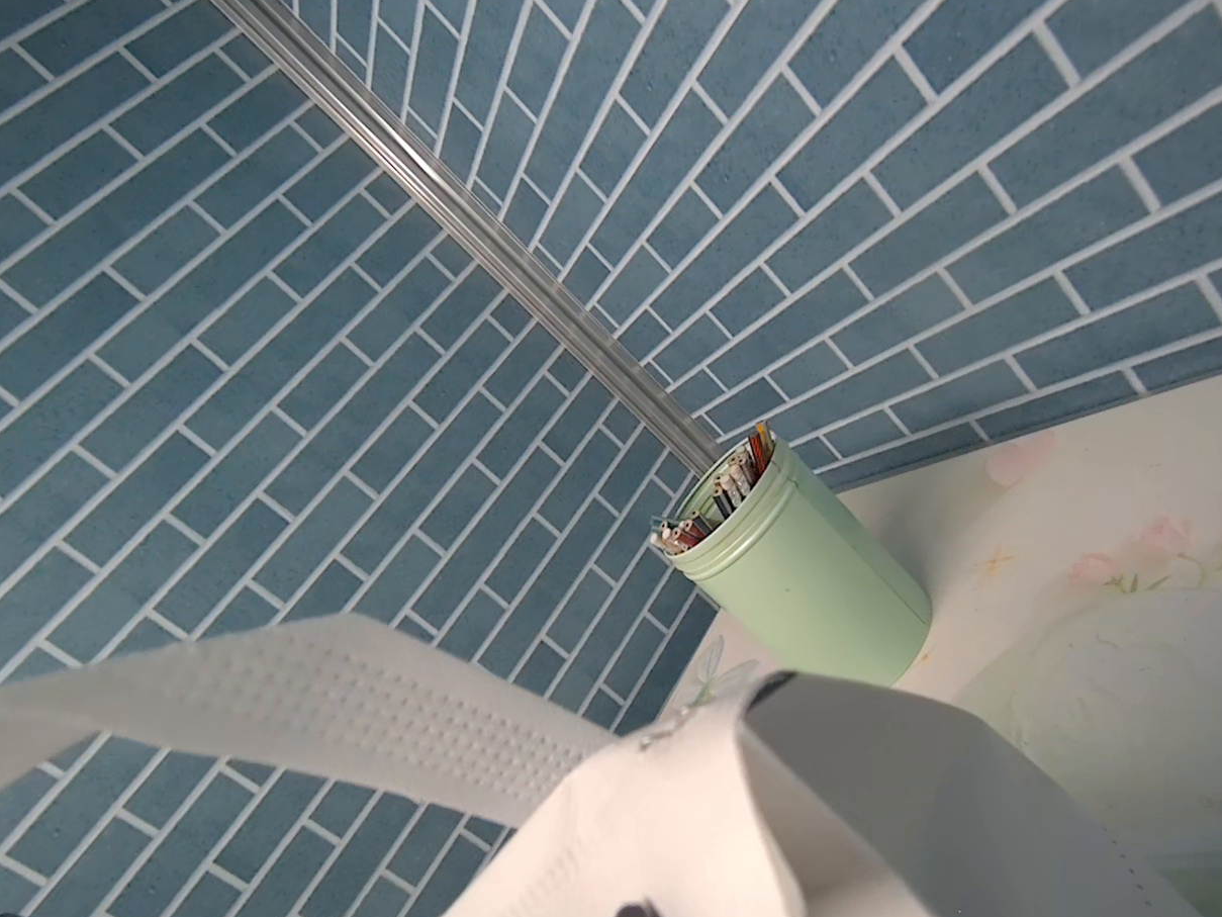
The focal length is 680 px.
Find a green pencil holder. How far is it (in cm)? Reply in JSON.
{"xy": [804, 576], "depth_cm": 43.3}
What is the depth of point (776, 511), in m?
0.419
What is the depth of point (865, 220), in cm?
49.6
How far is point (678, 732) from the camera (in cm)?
9.9
